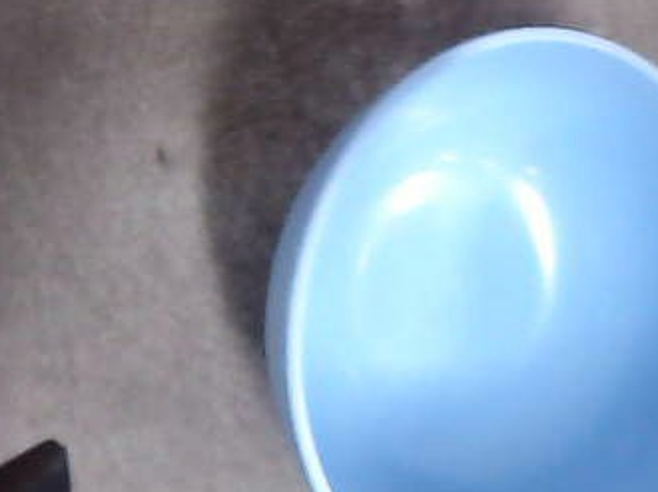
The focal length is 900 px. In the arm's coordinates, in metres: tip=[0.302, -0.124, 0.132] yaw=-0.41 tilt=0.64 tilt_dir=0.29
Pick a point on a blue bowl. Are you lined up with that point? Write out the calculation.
Blue bowl: at (515, 293)
Going straight down, the gripper lands at: (184, 380)
Gap right in the image ≈ 0.096 m
Gap up in the image ≈ 0.020 m
Image right, in the arm's axes = (cos(yaw), sin(yaw)) = (cos(-0.41), sin(-0.41)) = (0.917, -0.399)
Image up, in the arm's axes = (-sin(yaw), cos(yaw)) = (0.399, 0.917)
Move = gap right × image right + gap up × image up = 0.096 × (0.917, -0.399) + 0.020 × (0.399, 0.917) = (0.096, -0.020) m
Goal = tip + move = (0.302, -0.124) + (0.096, -0.020) = (0.398, -0.144) m
Distance to move = √(0.096² + (-0.020)²) = 0.098 m
Lined up (within 0.02 m)? 0.098 ≥ 0.02, so no
